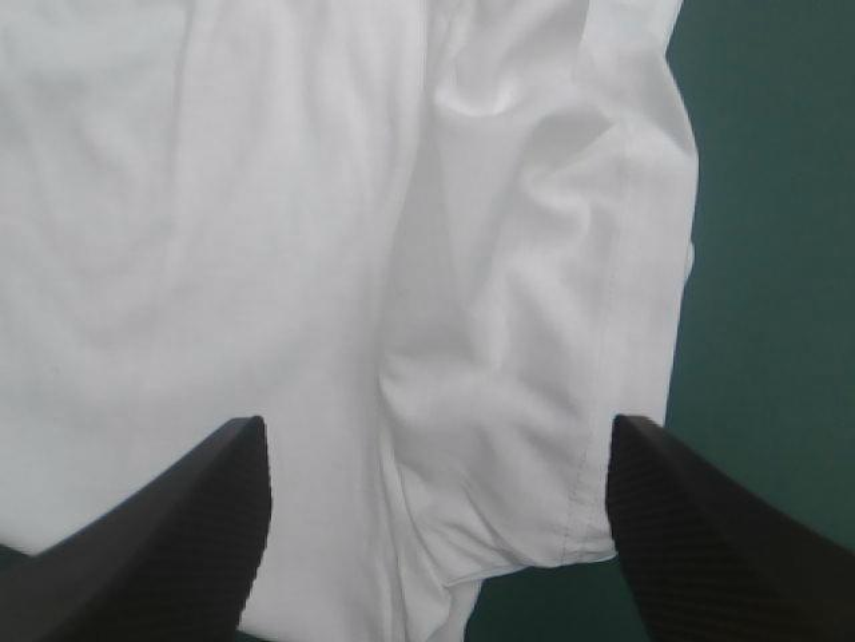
**How far away is the sleeve hem @ (608, 335) from the hand's fingertips?
A: 18.0 centimetres
B: 8.2 centimetres
C: 12.1 centimetres**
C: 12.1 centimetres

